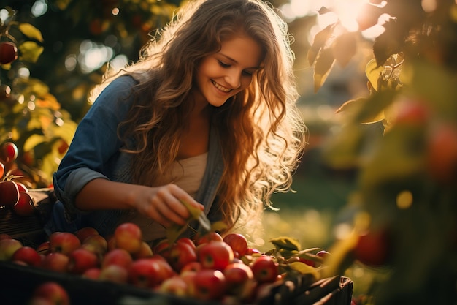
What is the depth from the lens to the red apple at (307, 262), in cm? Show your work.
Opposite edges: (299, 259), (315, 264)
Real size across the line of sight ≈ 5.3 cm
Size in the image = sqrt((315 - 299)^2 + (264 - 259)^2) = 17 px
Focal length ≈ 490 px
Distance = focal length * real size / size in the image = 490 * 5.3 / 17 = 152.8 cm
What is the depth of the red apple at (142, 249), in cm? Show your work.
Opposite edges: (132, 254), (153, 254)
Real size across the line of sight ≈ 5.5 cm
Size in the image = 153 - 132 = 21 px
Distance = focal length * real size / size in the image = 490 * 5.5 / 21 = 128.3 cm
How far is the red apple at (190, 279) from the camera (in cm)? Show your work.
Opposite edges: (179, 275), (199, 270)
Real size across the line of sight ≈ 4.6 cm
Size in the image = sqrt((199 - 179)^2 + (275 - 270)^2) = 21 px
Distance = focal length * real size / size in the image = 490 * 4.6 / 21 = 107.3 cm
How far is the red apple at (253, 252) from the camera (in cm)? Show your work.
Opposite edges: (246, 252), (261, 253)
Real size across the line of sight ≈ 4.9 cm
Size in the image = sqrt((261 - 246)^2 + (253 - 252)^2) = 15 px
Distance = focal length * real size / size in the image = 490 * 4.9 / 15 = 160.1 cm
